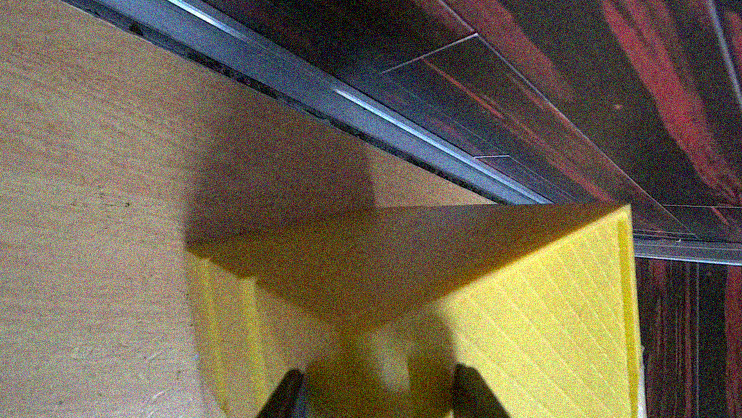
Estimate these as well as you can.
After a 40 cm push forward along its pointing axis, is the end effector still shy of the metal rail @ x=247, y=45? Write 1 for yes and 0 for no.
0
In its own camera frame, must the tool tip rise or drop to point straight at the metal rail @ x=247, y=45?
up
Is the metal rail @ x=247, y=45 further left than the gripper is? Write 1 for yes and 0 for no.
1
